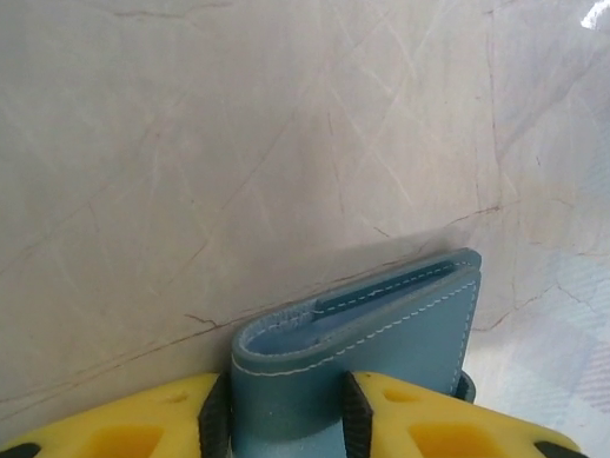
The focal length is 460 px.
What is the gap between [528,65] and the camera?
0.411 ft

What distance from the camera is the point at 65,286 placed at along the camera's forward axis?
6.5 cm

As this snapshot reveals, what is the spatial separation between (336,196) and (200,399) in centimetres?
4.6

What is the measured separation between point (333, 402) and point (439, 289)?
3.7 cm

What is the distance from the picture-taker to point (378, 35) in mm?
87

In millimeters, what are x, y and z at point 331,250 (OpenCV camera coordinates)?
(6, 4, 100)

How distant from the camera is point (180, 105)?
0.066 metres

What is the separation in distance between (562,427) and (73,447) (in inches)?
13.18

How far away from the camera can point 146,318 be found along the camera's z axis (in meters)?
0.075

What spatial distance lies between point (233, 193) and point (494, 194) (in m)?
0.091

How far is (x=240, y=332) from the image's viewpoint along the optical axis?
0.087 metres

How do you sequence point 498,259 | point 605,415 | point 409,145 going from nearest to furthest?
1. point 409,145
2. point 498,259
3. point 605,415

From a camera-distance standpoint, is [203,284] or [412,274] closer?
[203,284]

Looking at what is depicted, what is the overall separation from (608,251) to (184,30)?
9.64 inches

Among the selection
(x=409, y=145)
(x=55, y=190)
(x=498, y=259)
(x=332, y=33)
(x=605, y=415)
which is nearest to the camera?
(x=55, y=190)

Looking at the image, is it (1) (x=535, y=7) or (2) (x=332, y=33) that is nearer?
(2) (x=332, y=33)

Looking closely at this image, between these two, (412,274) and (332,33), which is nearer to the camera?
(332,33)

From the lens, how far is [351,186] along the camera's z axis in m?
0.097

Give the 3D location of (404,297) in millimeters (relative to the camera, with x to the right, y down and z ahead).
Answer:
(22, 15, 105)

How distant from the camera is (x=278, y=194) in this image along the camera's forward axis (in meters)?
0.085

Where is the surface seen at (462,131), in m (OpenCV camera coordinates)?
(0.039, -0.024, 0.116)

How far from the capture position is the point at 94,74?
58 mm

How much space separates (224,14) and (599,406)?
42.7cm
